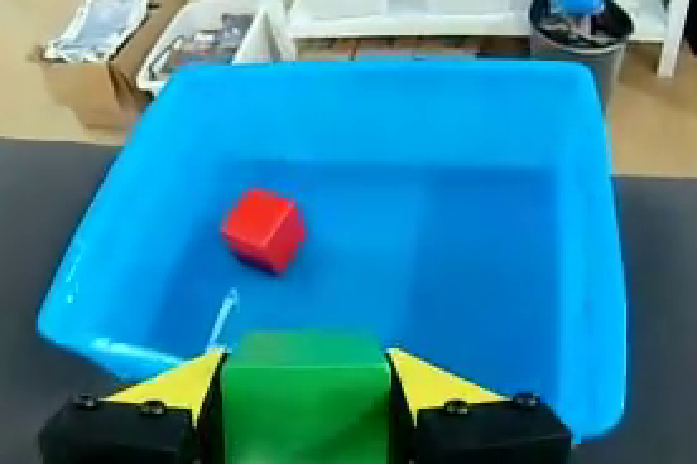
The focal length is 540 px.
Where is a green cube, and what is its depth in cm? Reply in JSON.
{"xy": [304, 437], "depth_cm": 9.6}
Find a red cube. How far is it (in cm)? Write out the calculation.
Pixel: (263, 228)
Edge pixels: (247, 264), (282, 194)
Apparent span = √((282 - 247)² + (264 - 194)²) = 78 px
Real span ≈ 3.9 cm
Distance from the camera = focal length × real span / apparent span = 540 × 3.9 / 78 = 27.0 cm
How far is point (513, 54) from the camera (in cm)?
139.4
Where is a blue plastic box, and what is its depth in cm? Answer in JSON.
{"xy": [435, 210], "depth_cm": 27.4}
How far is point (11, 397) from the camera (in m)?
0.249
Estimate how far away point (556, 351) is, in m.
0.208
